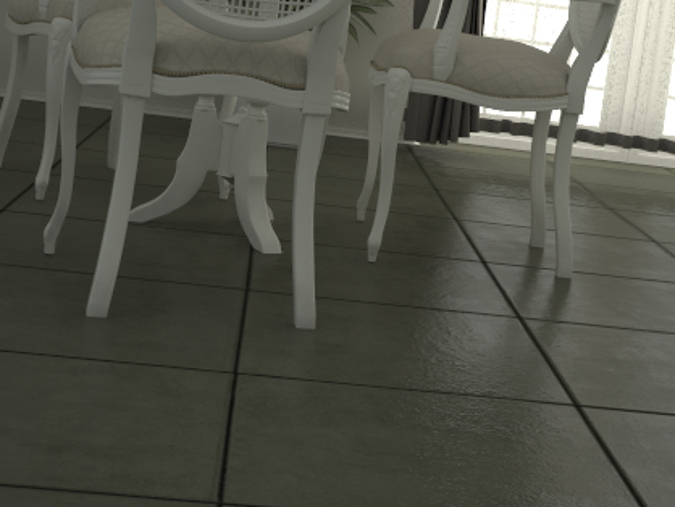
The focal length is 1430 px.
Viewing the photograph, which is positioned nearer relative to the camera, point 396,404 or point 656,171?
point 396,404

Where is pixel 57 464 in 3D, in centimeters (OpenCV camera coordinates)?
(-36, 27, 195)

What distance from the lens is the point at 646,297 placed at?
11.3 ft

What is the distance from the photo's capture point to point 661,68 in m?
5.94

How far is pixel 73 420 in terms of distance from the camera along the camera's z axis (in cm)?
213

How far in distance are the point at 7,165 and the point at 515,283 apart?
5.40 ft

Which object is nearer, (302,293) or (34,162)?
(302,293)

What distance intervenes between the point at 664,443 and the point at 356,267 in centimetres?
122

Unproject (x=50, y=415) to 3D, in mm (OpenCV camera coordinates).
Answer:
(-410, 230, 2137)

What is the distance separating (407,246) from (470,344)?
3.16ft

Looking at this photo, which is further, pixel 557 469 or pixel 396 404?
pixel 396 404

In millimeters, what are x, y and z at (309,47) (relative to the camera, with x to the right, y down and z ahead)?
(-55, -392, 2709)

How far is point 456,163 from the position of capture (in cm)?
557

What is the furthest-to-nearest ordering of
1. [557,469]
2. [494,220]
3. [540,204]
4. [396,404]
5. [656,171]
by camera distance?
[656,171] > [494,220] > [540,204] > [396,404] > [557,469]

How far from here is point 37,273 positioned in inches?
117

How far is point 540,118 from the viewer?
3.86 meters

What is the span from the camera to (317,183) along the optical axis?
464 cm

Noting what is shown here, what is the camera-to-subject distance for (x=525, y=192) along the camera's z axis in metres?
5.01

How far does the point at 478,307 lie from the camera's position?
3139mm

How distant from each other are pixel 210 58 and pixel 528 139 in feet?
12.5

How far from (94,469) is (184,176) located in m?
1.74

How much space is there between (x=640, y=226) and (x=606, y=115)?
1493 millimetres

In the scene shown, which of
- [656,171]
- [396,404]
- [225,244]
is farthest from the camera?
[656,171]
